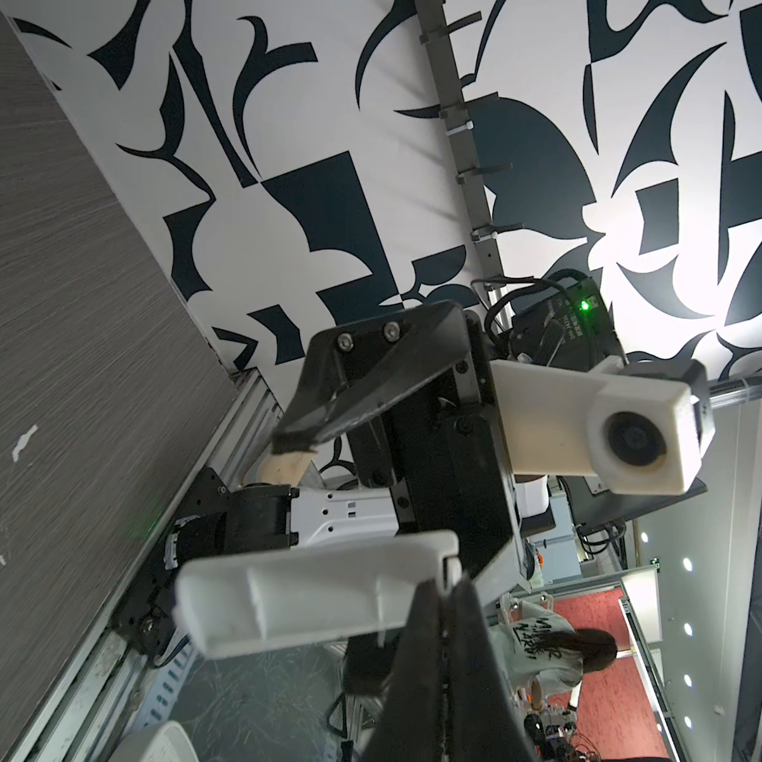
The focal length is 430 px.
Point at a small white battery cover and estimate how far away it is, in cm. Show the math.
Position in the image: (310, 601)
Edge pixels: (176, 614), (460, 569)
Apparent size = sqrt((460 - 176)**2 + (614 - 569)**2) = 288 px
Actual size ~ 6.1 cm
Depth = focal length * actual size / apparent size = 430 * 6.1 / 288 = 9.1 cm
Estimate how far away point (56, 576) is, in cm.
37.2
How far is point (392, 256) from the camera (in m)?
0.658
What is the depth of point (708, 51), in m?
0.542
